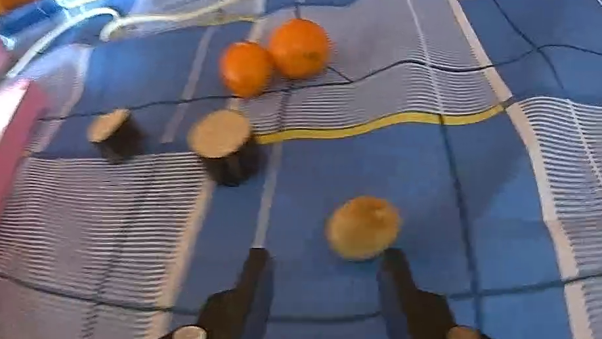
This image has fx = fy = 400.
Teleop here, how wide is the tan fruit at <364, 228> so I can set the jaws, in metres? 0.031 metres.
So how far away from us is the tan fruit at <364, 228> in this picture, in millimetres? 157 millimetres.
